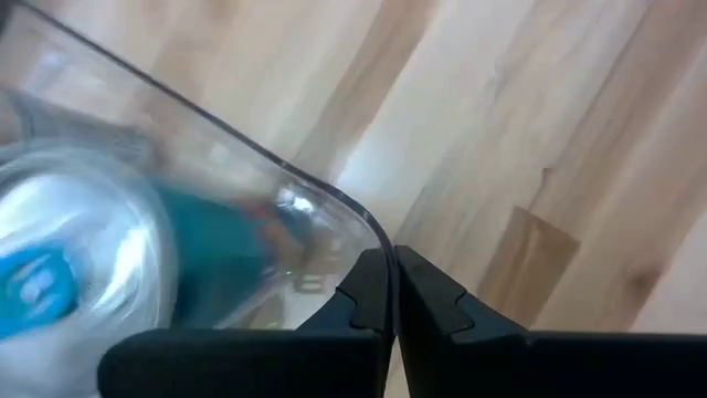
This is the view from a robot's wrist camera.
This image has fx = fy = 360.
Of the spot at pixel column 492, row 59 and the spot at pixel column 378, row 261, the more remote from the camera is the spot at pixel column 492, row 59.
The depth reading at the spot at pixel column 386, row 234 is 17.7 centimetres.
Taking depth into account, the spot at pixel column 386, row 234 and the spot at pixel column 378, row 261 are 8.5 centimetres apart.
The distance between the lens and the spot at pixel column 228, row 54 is 17.7 centimetres.
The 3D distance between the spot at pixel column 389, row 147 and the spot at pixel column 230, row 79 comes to 8.6 centimetres.
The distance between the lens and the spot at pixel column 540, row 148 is 17.2 centimetres.
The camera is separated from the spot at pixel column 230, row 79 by 17.8 centimetres.
